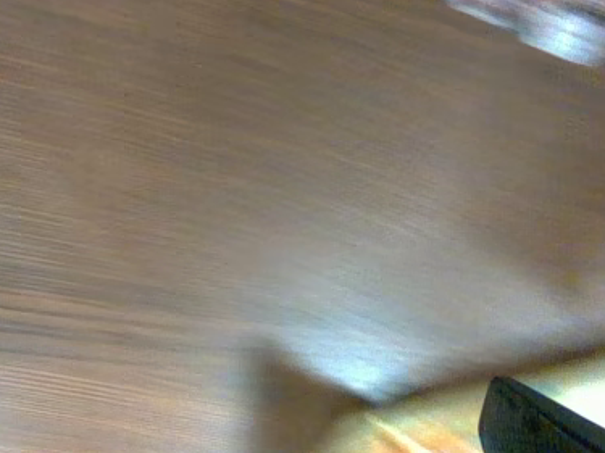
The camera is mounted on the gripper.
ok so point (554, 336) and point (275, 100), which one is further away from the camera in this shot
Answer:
Measured from the camera, the farther of point (554, 336) and point (275, 100) is point (554, 336).
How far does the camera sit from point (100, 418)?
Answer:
From the viewpoint of this photo, point (100, 418) is 9.4 inches away.
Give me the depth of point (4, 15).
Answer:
Looking through the camera, point (4, 15) is about 7.1 inches away.
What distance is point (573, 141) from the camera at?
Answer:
From the lens, point (573, 141) is about 9.5 inches away.
